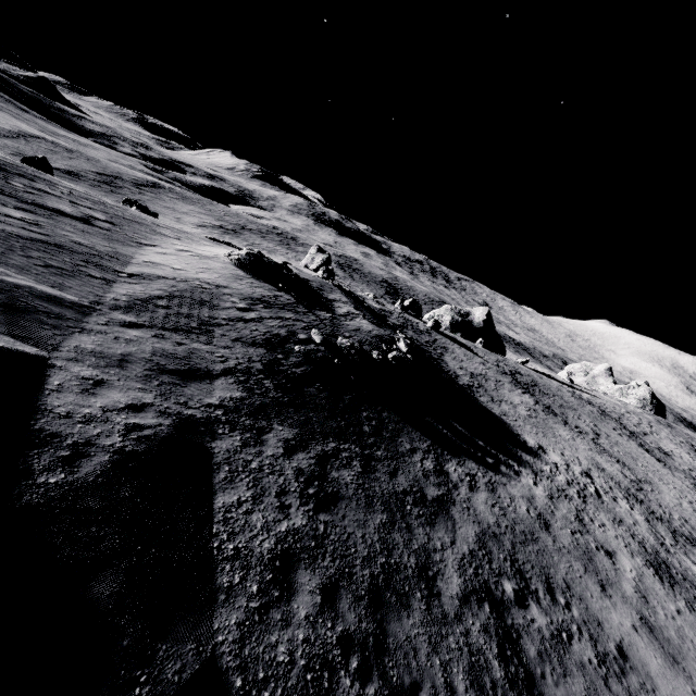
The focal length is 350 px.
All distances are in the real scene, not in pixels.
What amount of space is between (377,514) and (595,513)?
14.3 meters

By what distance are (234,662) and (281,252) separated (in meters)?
68.9

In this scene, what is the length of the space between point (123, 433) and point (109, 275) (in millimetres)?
9132

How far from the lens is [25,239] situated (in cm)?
1213

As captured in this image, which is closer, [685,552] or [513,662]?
[513,662]

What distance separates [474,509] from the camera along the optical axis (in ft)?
42.5

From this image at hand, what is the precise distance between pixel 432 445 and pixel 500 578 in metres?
6.05

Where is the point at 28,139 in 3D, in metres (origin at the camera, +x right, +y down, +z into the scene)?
(-52.28, -34.11, 57.00)

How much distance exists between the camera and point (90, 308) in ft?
36.3

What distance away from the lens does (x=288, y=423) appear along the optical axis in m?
11.5

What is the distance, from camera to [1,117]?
62375mm

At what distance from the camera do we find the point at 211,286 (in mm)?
17047

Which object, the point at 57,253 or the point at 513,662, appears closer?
the point at 513,662

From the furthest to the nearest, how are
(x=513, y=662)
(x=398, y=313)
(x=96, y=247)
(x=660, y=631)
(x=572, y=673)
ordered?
(x=398, y=313), (x=96, y=247), (x=660, y=631), (x=572, y=673), (x=513, y=662)

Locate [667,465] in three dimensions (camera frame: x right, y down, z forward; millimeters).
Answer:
(31270, 11560, 34094)

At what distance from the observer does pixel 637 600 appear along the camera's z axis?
40.9 feet

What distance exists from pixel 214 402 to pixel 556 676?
10906 mm

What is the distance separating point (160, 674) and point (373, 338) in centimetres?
1861

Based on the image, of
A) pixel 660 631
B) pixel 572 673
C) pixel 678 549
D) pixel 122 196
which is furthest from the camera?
pixel 122 196

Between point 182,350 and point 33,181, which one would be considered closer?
point 182,350

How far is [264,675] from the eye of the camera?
498cm

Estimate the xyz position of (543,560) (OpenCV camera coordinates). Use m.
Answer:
(6.78, 7.38, 12.09)

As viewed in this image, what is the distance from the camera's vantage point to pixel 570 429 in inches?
1199
